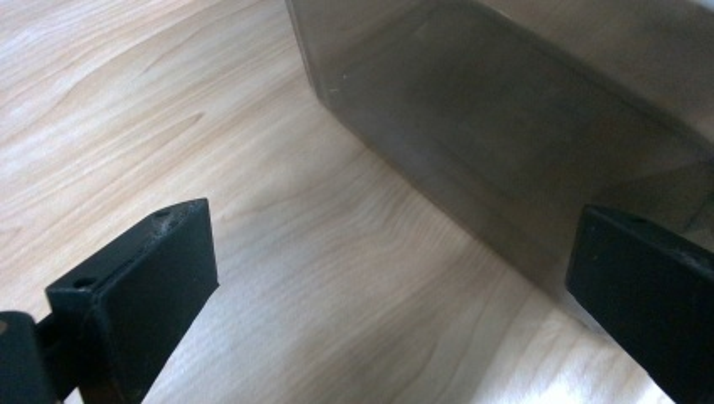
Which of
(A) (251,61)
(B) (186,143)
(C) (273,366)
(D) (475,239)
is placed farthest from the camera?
(A) (251,61)

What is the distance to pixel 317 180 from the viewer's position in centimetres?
16.8

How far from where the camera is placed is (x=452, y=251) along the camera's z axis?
153 millimetres

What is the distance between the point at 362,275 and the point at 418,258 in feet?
0.08

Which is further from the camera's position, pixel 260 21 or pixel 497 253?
pixel 260 21

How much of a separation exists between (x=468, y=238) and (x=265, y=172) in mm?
96

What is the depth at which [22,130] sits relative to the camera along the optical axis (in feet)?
0.59

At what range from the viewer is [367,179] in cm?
16.9

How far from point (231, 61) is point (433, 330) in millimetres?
173

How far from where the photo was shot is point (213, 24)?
0.21 metres

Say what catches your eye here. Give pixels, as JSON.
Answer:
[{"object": "box", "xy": [506, 127]}]

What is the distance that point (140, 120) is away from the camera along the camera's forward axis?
0.603ft

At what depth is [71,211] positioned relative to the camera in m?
0.16

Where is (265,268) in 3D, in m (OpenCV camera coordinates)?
(-0.038, 0.027, 0.150)

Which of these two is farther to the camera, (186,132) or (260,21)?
(260,21)

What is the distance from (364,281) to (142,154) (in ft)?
0.40

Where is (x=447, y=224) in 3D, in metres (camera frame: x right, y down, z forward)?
(0.039, 0.010, 0.158)

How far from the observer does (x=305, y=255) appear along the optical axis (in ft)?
0.50
